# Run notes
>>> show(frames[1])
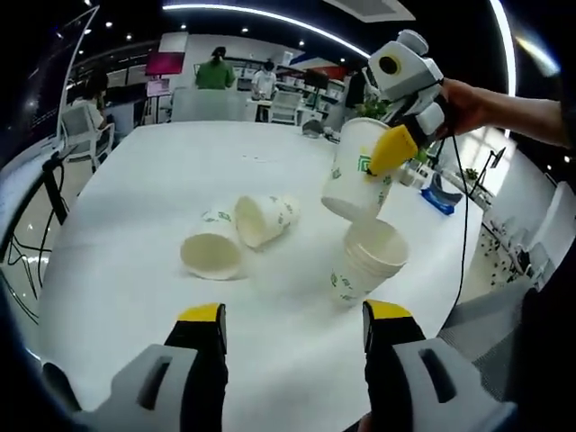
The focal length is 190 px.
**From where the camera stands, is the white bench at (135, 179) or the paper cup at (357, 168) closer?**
The paper cup

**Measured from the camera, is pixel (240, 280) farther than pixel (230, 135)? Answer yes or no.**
No

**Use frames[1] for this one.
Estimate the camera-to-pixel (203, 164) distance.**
About 45.0 cm

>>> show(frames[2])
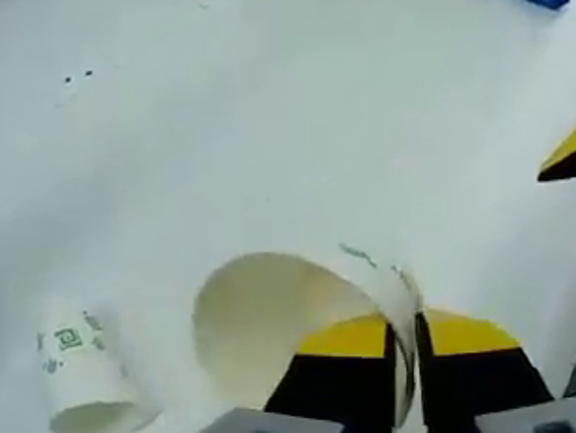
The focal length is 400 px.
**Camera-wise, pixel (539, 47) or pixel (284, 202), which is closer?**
Pixel (284, 202)

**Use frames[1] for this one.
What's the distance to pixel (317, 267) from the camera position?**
About 27.1 cm

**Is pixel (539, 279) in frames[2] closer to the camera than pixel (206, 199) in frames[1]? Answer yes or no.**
Yes

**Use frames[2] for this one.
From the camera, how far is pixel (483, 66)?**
About 42.6 cm

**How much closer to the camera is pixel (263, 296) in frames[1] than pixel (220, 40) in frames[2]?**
25.9 cm

